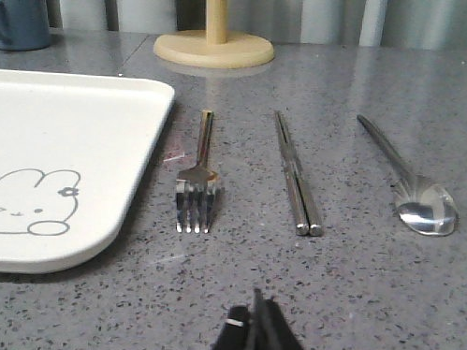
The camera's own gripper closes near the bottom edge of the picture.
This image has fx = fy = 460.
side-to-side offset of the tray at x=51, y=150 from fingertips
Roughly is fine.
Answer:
left: 6 inches
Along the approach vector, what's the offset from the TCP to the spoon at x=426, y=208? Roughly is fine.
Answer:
about 6 inches
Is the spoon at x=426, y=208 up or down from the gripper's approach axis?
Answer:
down
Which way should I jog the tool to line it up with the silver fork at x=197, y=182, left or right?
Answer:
left
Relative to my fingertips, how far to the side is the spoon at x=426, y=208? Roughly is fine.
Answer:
right: 4 inches
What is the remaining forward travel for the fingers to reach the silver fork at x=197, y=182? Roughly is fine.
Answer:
about 6 inches
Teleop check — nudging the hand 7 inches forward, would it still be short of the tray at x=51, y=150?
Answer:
yep
